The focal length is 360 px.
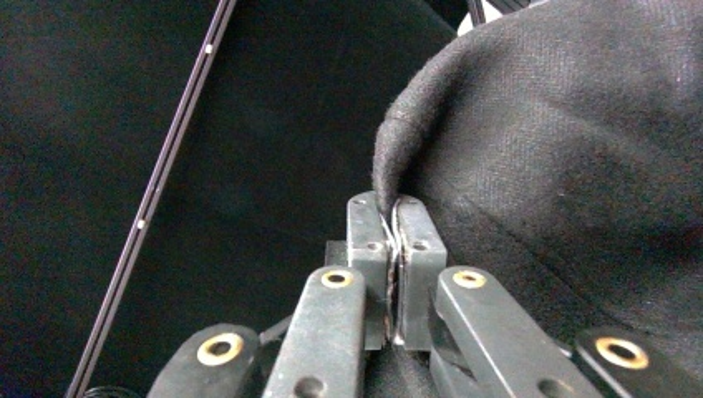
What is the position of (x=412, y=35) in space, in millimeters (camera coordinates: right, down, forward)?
(218, -580, 1278)

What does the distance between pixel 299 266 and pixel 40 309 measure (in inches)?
28.79

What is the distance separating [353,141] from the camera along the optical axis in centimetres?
126.4

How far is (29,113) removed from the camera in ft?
2.89

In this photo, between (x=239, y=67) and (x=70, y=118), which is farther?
(x=239, y=67)

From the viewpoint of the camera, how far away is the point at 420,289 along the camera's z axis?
8.4 cm

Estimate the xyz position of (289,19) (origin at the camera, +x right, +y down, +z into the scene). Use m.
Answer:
(-0.188, -0.550, 1.098)

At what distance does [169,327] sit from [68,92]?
734mm

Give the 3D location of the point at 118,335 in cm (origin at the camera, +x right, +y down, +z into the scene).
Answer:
(-70.5, 41.7, 108.6)

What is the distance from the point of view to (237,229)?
45.77 inches

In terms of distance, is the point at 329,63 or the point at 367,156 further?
the point at 367,156

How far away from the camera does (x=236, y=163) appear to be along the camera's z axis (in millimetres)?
1118

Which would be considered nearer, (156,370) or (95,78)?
(95,78)

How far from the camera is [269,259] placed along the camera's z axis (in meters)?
1.23

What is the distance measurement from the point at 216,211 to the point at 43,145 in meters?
0.45

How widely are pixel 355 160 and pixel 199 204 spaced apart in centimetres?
53.4

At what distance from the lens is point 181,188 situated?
1.07 m

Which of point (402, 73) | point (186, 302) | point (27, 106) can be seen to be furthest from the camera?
point (402, 73)

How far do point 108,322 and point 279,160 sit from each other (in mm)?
683

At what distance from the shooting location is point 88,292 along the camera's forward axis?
101.2 cm

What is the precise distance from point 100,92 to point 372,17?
2.762ft

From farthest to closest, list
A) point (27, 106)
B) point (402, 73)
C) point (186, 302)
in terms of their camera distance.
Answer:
1. point (402, 73)
2. point (186, 302)
3. point (27, 106)

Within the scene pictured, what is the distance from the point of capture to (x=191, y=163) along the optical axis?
1.06m
